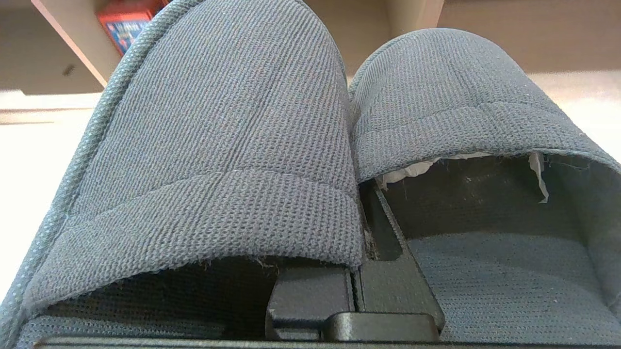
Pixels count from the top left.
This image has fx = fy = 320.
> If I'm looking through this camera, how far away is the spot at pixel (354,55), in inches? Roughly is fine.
36 in
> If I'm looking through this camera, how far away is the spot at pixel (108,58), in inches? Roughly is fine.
32 in
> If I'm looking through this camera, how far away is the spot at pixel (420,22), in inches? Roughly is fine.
25 in
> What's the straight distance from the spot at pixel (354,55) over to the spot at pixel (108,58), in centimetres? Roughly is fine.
67 cm
